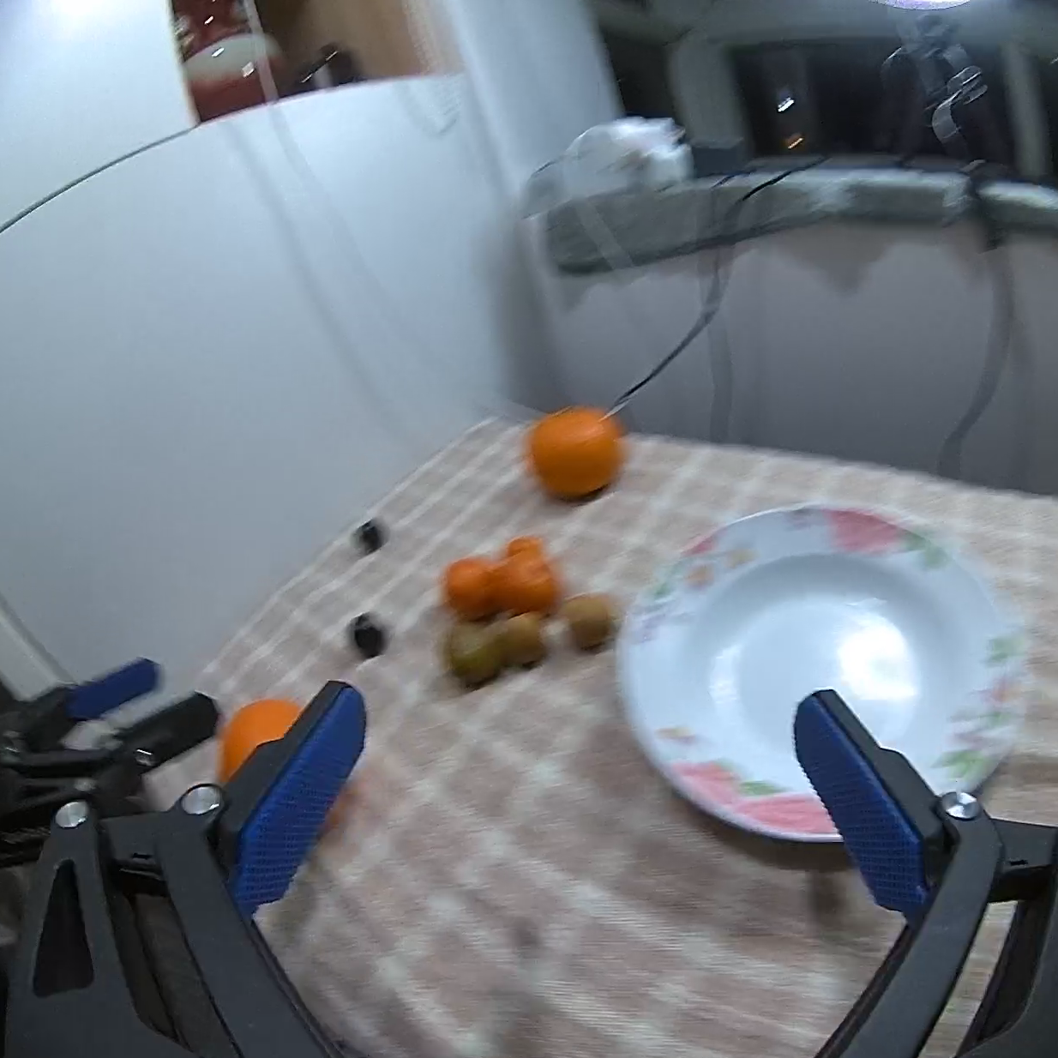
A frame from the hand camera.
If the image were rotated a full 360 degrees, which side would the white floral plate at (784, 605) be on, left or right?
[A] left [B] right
B
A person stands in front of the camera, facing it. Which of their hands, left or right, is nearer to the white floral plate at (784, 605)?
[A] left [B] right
A
